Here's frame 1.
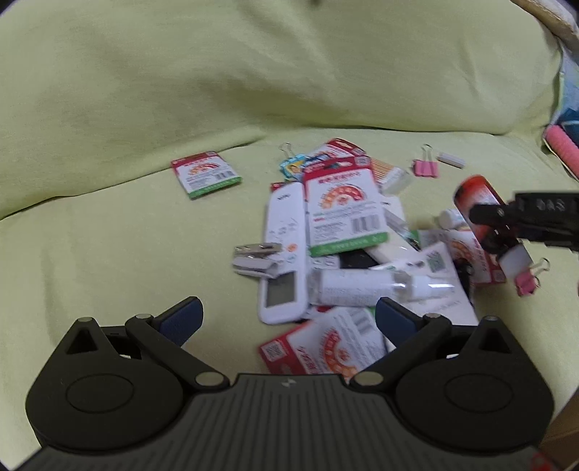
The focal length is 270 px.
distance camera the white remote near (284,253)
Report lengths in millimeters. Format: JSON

{"answer_mm": 249}

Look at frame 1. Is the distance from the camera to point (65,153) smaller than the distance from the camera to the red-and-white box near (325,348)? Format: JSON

{"answer": false}

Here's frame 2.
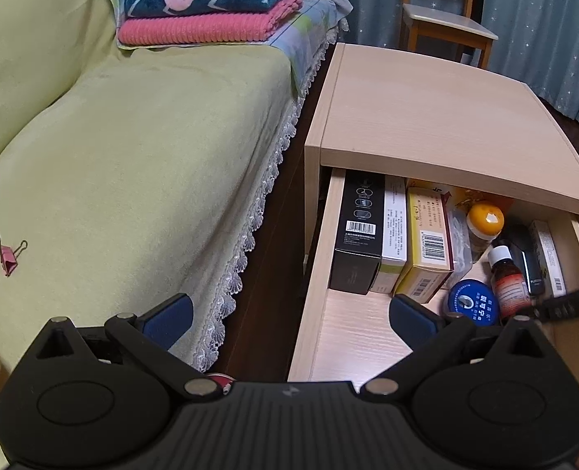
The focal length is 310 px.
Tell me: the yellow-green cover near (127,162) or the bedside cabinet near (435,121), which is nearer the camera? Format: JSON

{"answer": "bedside cabinet"}

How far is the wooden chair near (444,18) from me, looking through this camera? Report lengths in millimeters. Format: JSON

{"answer_mm": 992}

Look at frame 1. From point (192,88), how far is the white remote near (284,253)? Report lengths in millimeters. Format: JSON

{"answer_mm": 295}

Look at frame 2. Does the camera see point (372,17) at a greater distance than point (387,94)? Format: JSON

{"answer": true}

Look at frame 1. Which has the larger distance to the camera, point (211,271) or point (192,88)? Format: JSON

{"answer": "point (192,88)"}

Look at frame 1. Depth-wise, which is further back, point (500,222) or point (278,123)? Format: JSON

{"answer": "point (278,123)"}

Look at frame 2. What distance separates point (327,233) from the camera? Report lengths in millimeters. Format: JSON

{"answer_mm": 283}

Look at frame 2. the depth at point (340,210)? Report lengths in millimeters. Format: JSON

{"answer_mm": 303}

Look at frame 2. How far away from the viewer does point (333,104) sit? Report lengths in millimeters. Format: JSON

{"answer_mm": 345}

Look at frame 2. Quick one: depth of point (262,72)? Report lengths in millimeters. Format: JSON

{"answer_mm": 606}

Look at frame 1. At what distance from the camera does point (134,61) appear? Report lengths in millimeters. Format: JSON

{"answer_mm": 282}

